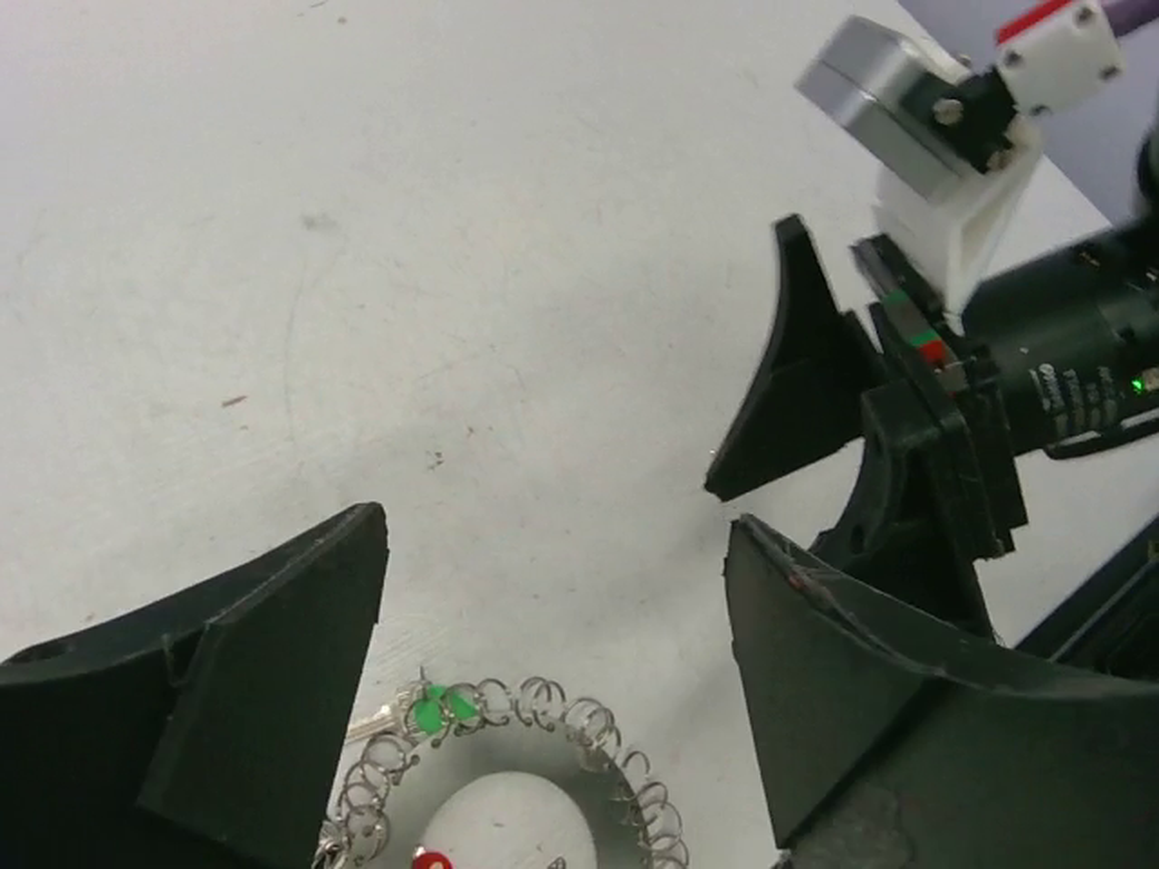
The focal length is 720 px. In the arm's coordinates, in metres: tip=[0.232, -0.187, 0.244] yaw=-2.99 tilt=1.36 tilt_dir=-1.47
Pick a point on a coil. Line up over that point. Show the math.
Coil: pixel (352, 837)
Going straight down, the gripper lands at: (458, 679)
Gap right in the picture ≈ -0.041 m
Gap up in the picture ≈ -0.070 m
Picture right, in the arm's axes = (cos(yaw), sin(yaw)) = (cos(-2.99), sin(-2.99)) = (-0.989, -0.151)
Picture up, in the arm's axes = (-sin(yaw), cos(yaw)) = (0.151, -0.989)
Move = gap right × picture right + gap up × picture up = -0.041 × (-0.989, -0.151) + (-0.070) × (0.151, -0.989) = (0.030, 0.075) m
Target = tip + move = (0.232, -0.187) + (0.030, 0.075) = (0.262, -0.112) m
Length of the move = √(0.030² + 0.075²) = 0.081 m
Lined up before moving (within 0.02 m)? 0.081 ≥ 0.02, so no
